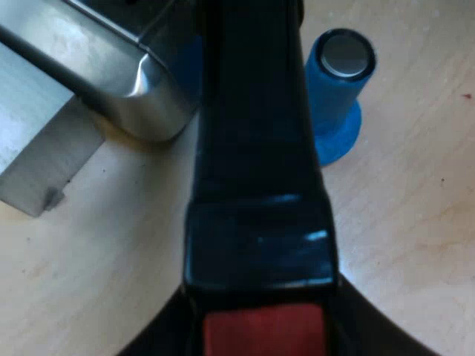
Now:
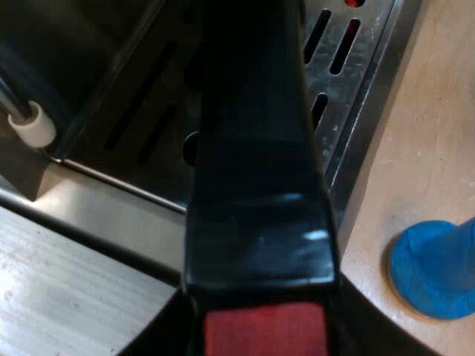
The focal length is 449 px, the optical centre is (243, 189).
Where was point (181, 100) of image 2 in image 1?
out of view
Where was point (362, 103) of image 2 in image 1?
out of view
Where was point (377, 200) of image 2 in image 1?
hidden
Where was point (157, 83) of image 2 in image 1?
out of view
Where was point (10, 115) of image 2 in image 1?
out of view
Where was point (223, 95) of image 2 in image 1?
moved
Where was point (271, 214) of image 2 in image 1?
moved
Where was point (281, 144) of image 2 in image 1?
moved
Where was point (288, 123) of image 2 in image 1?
moved
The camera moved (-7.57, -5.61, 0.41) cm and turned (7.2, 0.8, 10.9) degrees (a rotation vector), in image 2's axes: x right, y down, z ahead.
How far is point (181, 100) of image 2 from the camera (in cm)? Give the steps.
In image 1: out of view, so can't triangulate
Depth by eye ~ 21.6 cm
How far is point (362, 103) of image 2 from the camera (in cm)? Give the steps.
In image 1: out of view, so can't triangulate
Depth by eye ~ 21.9 cm
